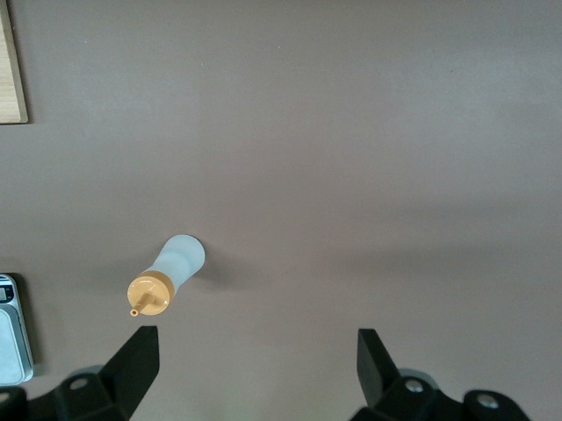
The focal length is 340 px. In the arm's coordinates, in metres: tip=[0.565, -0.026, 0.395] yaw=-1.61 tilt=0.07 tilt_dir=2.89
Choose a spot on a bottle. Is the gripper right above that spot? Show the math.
Bottle: at (168, 276)
Spot straight below the gripper: (277, 204)
Gap right in the picture ≈ -0.136 m
Gap up in the picture ≈ -0.068 m
Picture right, in the arm's axes = (cos(yaw), sin(yaw)) = (cos(-1.61), sin(-1.61)) = (-0.039, -0.999)
Picture up, in the arm's axes = (-sin(yaw), cos(yaw)) = (0.999, -0.039)
Move = gap right × picture right + gap up × picture up = -0.136 × (-0.039, -0.999) + (-0.068) × (0.999, -0.039) = (-0.063, 0.139) m
Goal = tip + move = (0.565, -0.026) + (-0.063, 0.139) = (0.502, 0.113) m
Length of the move = √((-0.063)² + 0.139²) = 0.153 m
Lined up (within 0.02 m)? 0.153 ≥ 0.02, so no
